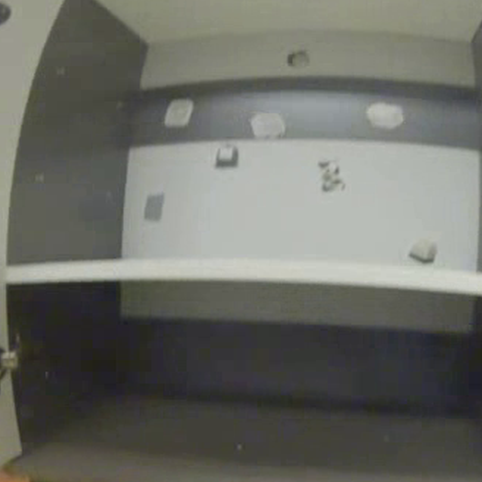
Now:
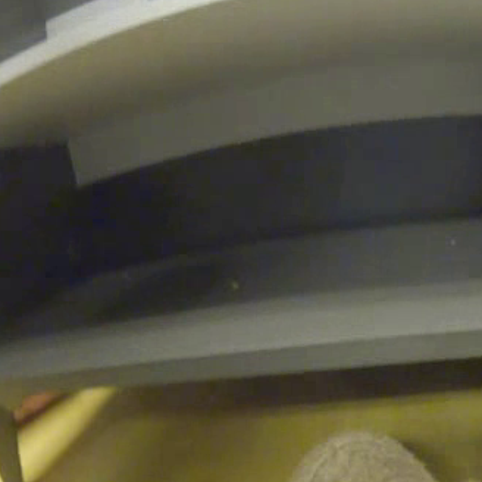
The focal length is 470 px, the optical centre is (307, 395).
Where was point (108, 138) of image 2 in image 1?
[154, 292]
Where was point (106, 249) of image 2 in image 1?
[132, 375]
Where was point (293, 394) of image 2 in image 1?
out of view
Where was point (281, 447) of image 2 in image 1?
out of view
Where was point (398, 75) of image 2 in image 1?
[383, 295]
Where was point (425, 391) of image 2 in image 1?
out of view
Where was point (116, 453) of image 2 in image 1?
out of view
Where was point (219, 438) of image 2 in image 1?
out of view
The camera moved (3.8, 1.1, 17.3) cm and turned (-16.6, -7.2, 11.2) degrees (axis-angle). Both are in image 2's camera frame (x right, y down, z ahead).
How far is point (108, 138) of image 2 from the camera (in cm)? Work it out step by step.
Match in image 1: (154, 292)
Lens distortion: too large to triangulate
Depth ≈ 41.7 cm
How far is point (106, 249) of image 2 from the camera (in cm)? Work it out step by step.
Match in image 1: (132, 375)
Lens distortion: too large to triangulate
Depth ≈ 49.0 cm
